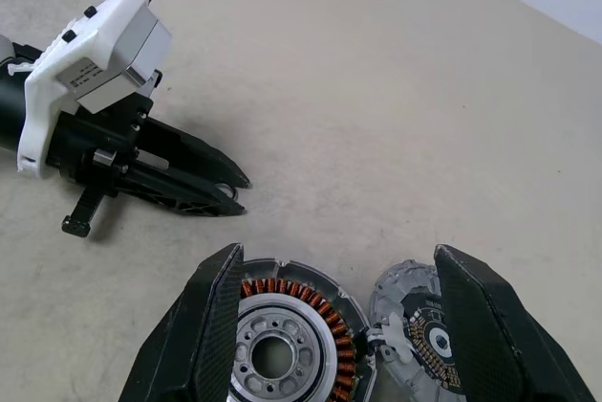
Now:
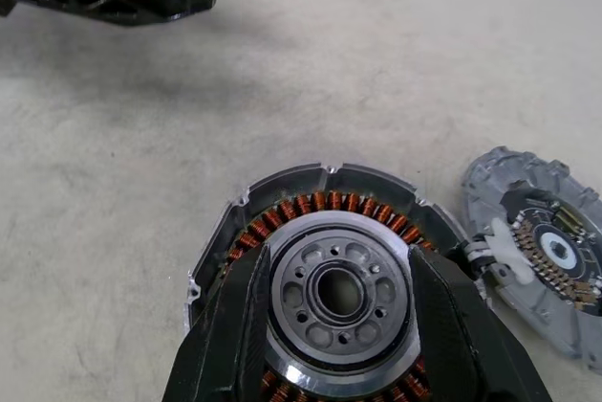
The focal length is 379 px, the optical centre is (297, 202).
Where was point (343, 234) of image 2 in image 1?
[283, 312]
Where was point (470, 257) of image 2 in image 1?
[368, 339]
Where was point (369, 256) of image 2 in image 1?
[298, 330]
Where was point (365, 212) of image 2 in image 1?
[302, 298]
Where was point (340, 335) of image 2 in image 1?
[269, 385]
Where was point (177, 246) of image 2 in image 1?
[160, 306]
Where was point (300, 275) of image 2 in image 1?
[248, 338]
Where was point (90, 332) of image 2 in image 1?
[83, 365]
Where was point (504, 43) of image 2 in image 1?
[434, 175]
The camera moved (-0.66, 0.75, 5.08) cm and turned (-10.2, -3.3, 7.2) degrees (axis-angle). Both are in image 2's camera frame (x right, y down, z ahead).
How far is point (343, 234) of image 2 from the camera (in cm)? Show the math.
Match in image 1: (283, 312)
Lens distortion: small
With the camera's turn undone = (283, 312) rotated by (10.2, 3.3, -7.2) degrees = (314, 241)
Disparity in x = 314 - 343 = -29 px
Pixels from centre = 314 - 297 = 17 px
Depth = (focal length * move right - pixels from centre * move ahead) / disparity = (379 * (-0.66) - 17 * 5.08) / (-29) = (-250.14 - 86.36) / (-29) = -336.5 / (-29) = 11.6 cm
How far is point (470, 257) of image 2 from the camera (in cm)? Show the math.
Match in image 1: (368, 339)
Lens distortion: small
With the camera's turn undone = (368, 339) rotated by (10.2, 3.3, -7.2) degrees = (399, 257)
Disparity in x = 399 - 470 = -71 px
Pixels from centre = 399 - 297 = 102 px
Depth = (focal length * move right - pixels from centre * move ahead) / disparity = (379 * (-0.66) - 102 * 5.08) / (-71) = (-250.14 - 518.16) / (-71) = -768.3 / (-71) = 10.8 cm
